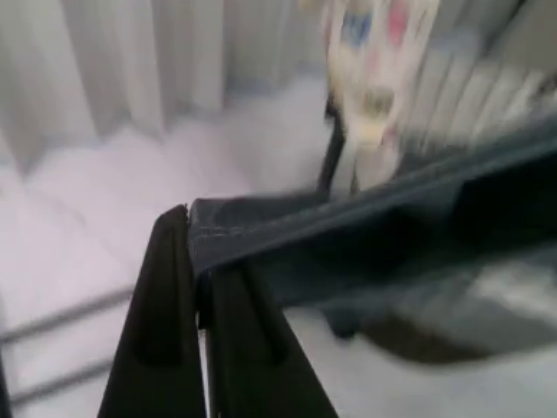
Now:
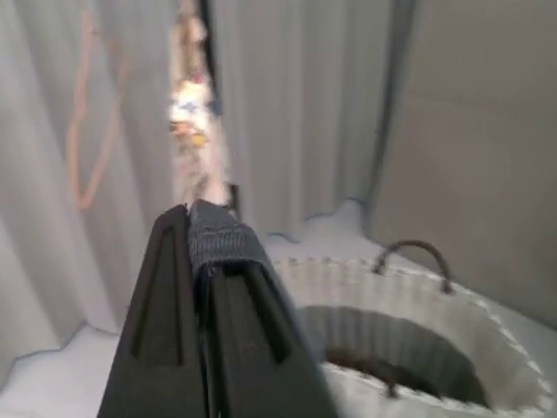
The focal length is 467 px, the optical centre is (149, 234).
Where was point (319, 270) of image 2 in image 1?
[451, 88]
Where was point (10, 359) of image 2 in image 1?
[40, 137]
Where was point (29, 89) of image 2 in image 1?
out of view
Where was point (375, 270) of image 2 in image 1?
[532, 99]
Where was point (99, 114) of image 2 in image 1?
out of view
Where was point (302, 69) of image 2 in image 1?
out of view
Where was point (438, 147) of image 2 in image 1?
out of view
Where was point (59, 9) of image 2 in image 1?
out of view
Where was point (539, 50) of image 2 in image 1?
out of view
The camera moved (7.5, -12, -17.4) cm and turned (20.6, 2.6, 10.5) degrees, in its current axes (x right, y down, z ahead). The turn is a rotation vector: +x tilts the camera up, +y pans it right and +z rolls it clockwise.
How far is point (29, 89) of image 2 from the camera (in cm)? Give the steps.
Match in image 1: out of view, so can't triangulate
Depth by eye ≈ 111.3 cm
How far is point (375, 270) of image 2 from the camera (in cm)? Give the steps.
Match in image 1: (532, 99)
Lens distortion: too large to triangulate
Depth by eye ≈ 98.6 cm
